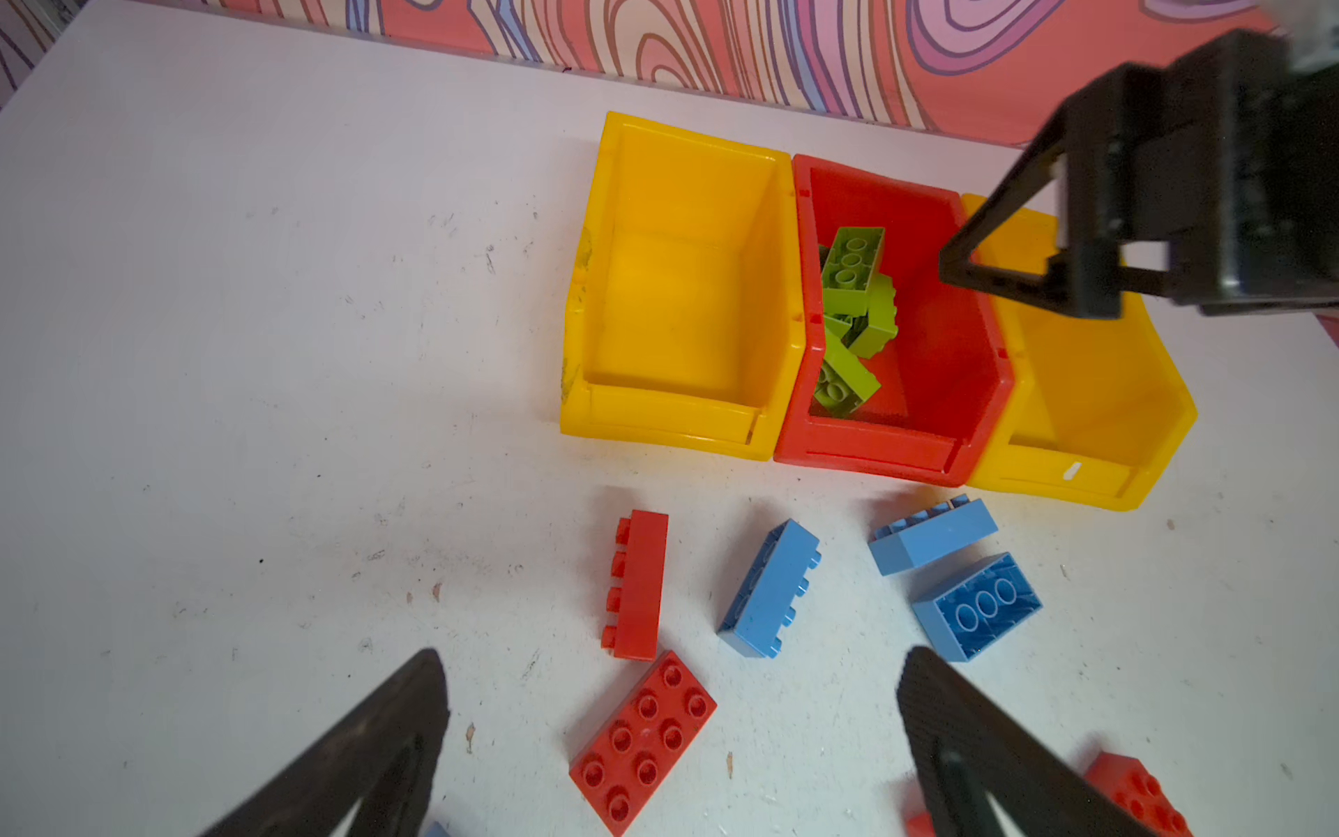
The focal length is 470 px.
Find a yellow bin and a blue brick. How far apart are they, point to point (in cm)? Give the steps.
Yellow bin: at (685, 309), depth ≈ 33.1 cm
Blue brick: at (774, 582), depth ≈ 23.6 cm
Offset in the image plane ≈ 15.4 cm
Depth offset = 33.1 - 23.6 = 9.5 cm
Straight-line distance = √(offset in the image plane² + depth offset²) = √(15.4² + 9.5²) = 18.1 cm
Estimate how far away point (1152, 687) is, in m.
0.283
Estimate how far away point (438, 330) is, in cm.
29.3
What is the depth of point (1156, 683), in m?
0.285
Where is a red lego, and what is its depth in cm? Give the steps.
Location: (625, 762)
Opposite edges: (612, 718), (672, 768)
Size in the image = √((672 - 612)² + (768 - 718)²) = 78 px
Real size ≈ 3.3 cm
Distance = focal length × real size / size in the image = 470 × 3.3 / 78 = 19.9 cm
